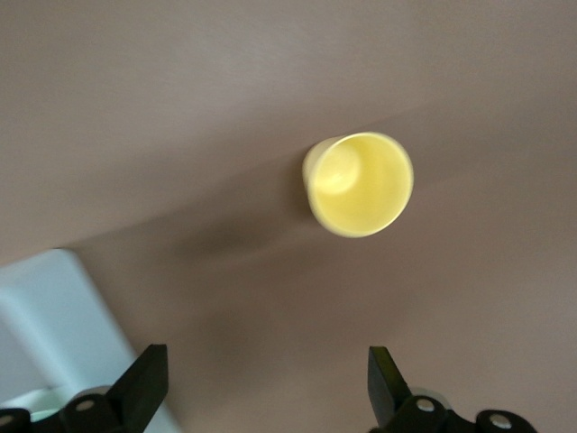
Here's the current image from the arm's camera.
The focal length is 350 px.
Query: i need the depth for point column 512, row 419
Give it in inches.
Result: Depth: 3.7 in.
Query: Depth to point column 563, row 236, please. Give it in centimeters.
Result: The camera is 39.9 cm from point column 563, row 236.
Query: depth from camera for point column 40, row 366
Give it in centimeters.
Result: That's 34.4 cm.
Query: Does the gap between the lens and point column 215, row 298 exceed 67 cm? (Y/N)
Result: N
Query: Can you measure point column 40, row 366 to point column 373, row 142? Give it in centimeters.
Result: It comes to 38.4 cm.
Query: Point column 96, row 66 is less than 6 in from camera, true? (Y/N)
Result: N
